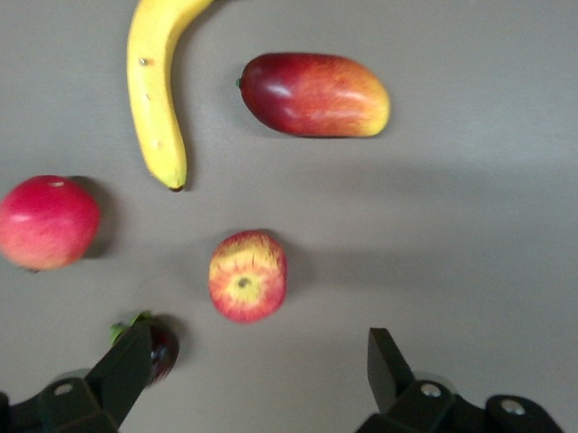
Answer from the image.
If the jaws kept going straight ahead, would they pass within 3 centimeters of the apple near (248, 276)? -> yes
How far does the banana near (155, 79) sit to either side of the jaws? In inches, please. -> left: 3.6 inches
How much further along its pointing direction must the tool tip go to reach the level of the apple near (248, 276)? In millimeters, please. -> 130 millimeters
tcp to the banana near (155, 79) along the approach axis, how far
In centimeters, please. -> 14.7 centimeters
